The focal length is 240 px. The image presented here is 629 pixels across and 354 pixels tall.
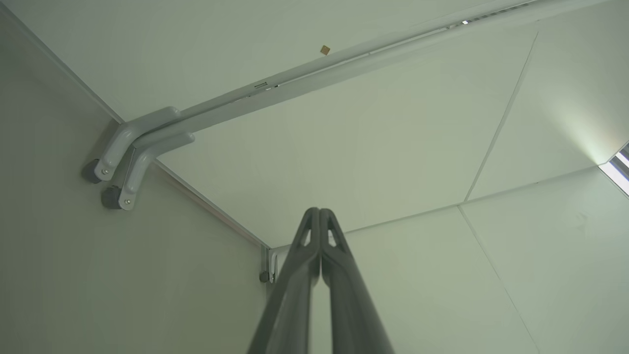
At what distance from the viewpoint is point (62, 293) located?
0.432 metres

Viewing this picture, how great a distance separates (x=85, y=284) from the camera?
0.478 meters

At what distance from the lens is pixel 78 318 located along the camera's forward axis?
0.440 meters

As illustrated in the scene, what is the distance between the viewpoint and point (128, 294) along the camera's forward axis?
554 mm

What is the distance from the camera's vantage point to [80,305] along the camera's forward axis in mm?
454

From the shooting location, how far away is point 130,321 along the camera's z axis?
1.757 ft

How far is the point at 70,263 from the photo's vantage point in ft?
1.519
